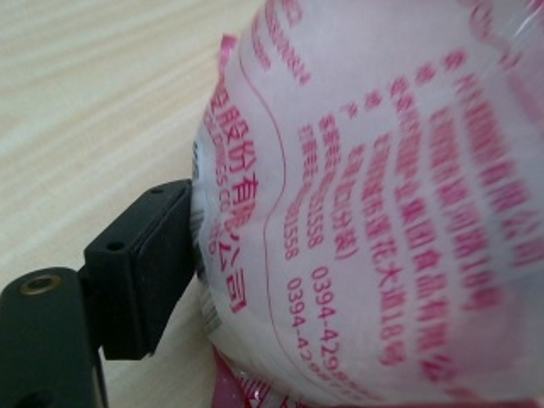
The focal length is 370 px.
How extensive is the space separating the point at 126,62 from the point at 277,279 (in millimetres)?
135

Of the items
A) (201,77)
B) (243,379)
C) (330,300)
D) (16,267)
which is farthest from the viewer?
(201,77)

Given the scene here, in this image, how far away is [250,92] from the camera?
7.1 cm

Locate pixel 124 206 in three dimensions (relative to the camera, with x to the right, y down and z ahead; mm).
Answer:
(-49, 1, 127)

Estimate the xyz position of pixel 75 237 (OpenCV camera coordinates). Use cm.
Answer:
(-6.2, 1.1, 12.1)

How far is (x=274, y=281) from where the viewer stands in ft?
0.205

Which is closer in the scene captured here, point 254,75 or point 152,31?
point 254,75

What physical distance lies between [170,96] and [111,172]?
0.040m

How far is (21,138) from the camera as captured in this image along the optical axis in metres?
0.137

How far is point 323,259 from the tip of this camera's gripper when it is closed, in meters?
0.056

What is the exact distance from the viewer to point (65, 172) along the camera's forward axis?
0.132 metres

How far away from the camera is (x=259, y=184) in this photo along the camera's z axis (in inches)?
2.78

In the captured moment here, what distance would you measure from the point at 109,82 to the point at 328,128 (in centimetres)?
12.3

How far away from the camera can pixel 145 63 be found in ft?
0.519

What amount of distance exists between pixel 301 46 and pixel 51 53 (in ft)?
0.452

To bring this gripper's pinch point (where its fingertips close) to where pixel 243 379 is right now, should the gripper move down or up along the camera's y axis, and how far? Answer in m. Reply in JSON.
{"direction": "down", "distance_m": 0.042}

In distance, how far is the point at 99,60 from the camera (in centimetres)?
15.7

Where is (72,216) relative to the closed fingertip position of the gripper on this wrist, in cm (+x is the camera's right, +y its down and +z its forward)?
(-8.2, 0.2, 1.4)

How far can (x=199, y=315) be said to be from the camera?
0.111 m

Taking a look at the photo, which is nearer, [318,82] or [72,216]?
[318,82]

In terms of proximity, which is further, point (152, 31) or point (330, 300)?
point (152, 31)

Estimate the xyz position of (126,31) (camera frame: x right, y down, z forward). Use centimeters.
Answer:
(-6.4, -7.6, 16.7)

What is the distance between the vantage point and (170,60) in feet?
0.525

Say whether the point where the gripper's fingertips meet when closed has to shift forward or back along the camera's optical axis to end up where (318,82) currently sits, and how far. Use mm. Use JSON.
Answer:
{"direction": "back", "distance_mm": 47}

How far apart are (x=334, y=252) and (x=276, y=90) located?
3.2cm

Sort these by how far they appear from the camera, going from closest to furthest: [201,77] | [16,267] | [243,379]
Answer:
[243,379], [16,267], [201,77]

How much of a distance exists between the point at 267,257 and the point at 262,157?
0.75 inches
